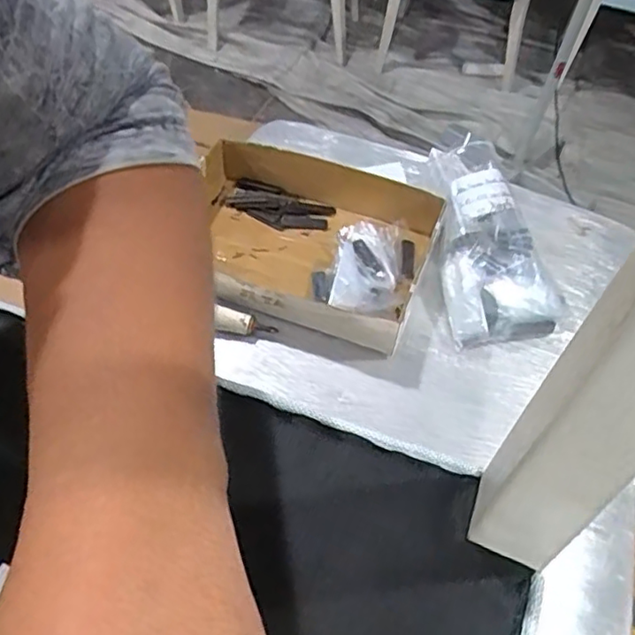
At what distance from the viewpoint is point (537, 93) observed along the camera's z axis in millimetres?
2456

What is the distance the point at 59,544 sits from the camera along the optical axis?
0.554 ft

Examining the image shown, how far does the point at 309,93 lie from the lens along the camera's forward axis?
2441mm

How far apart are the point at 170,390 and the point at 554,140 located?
7.880 feet

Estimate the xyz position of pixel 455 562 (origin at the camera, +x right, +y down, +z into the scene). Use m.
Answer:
(0.070, 0.124, 0.320)

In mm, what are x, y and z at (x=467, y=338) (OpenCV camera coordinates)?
(171, 24, 718)

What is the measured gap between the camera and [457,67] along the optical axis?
2.722m

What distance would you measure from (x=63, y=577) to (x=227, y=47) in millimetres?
2866

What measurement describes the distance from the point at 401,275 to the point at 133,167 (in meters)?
0.524

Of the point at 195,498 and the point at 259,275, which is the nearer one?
the point at 195,498

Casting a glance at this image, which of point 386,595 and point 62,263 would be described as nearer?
point 62,263

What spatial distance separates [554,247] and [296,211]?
1.159 feet

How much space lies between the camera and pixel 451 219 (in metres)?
0.784

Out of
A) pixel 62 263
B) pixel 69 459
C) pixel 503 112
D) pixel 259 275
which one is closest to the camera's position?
pixel 69 459

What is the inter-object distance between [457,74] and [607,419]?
276.5cm

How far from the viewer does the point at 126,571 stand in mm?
167

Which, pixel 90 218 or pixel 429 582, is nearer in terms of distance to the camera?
pixel 90 218

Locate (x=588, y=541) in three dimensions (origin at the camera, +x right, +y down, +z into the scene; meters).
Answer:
(0.261, 0.216, 0.607)

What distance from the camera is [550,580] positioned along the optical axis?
0.567 metres

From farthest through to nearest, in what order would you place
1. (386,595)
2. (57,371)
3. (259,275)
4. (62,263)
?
(259,275) → (386,595) → (62,263) → (57,371)

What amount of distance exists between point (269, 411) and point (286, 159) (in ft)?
1.802

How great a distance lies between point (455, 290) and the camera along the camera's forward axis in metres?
0.738

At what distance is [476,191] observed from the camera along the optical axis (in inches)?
28.95
